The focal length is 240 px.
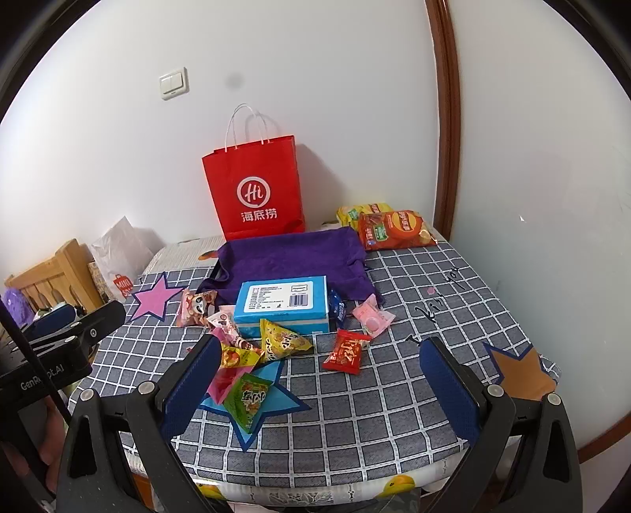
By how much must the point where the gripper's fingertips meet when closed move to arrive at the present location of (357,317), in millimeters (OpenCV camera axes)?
(63, 48, 282)

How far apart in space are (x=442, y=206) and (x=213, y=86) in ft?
2.67

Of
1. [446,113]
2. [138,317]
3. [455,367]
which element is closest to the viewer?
[455,367]

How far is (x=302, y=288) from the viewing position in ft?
1.34

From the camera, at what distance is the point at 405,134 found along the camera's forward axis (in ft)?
2.05

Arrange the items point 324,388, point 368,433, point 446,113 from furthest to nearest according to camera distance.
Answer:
point 446,113 → point 324,388 → point 368,433

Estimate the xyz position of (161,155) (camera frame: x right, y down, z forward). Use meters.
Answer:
(-0.484, -0.345, 0.566)

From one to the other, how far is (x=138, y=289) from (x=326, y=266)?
0.52 m

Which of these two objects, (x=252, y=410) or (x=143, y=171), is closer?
(x=252, y=410)

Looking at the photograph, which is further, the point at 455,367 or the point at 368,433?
the point at 368,433

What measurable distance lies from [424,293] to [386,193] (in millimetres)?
408

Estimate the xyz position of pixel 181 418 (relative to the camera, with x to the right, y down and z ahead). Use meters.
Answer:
(-0.050, 0.054, 0.065)

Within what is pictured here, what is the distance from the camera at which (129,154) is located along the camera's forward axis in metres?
0.54

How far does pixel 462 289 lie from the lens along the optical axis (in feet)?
1.46

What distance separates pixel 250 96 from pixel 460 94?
613 millimetres

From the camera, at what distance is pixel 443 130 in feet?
1.97

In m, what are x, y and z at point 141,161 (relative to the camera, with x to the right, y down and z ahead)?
(-0.567, -0.339, 0.561)

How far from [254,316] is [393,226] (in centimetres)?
39.5

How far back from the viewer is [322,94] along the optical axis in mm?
541

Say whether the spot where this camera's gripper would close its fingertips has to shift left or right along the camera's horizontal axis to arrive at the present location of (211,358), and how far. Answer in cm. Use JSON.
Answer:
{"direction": "left", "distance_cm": 5.0}

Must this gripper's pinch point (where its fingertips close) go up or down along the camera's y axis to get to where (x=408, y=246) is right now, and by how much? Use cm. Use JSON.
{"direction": "up", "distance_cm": 9.2}

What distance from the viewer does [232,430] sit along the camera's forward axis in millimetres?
266

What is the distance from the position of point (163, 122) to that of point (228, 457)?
809 mm

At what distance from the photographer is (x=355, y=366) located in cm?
33.2

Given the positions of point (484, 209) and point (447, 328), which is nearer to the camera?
point (447, 328)

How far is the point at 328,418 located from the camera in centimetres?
27.7

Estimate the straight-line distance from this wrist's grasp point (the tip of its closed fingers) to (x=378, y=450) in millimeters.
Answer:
226
